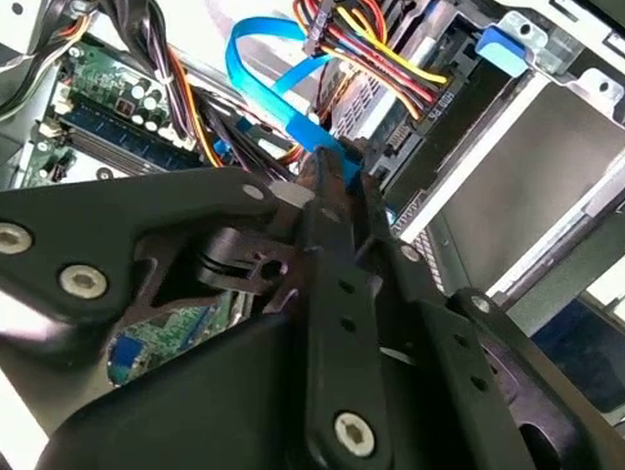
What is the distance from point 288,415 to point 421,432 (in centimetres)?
2.5

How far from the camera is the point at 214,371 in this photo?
0.250ft

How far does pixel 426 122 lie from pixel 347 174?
38 mm

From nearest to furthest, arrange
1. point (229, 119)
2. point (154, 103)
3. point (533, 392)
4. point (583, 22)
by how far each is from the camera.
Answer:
point (533, 392)
point (583, 22)
point (229, 119)
point (154, 103)

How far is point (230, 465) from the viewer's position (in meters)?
0.064

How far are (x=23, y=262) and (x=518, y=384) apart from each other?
0.318 feet

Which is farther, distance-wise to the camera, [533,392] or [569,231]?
[569,231]

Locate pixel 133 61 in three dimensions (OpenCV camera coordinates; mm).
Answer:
(-112, -109, 313)

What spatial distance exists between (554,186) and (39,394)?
226mm

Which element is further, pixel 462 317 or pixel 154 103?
pixel 154 103

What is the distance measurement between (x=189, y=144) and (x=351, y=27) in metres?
0.171

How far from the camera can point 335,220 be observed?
0.125 meters

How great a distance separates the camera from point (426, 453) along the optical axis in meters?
0.080

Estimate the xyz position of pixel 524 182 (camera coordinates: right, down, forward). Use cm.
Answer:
(10.7, -2.7, 25.8)

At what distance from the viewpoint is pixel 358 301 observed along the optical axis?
94mm

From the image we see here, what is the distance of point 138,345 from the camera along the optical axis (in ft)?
1.448

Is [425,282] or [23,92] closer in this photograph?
[425,282]

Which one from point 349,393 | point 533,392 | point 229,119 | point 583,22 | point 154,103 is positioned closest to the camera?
point 349,393

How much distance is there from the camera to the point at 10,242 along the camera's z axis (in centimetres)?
7.1

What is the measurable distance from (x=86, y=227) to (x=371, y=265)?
7.3 centimetres

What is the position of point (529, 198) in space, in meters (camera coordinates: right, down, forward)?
(0.106, -0.018, 0.249)

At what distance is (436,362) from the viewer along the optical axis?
0.092 meters

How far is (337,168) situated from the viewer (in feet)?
0.506
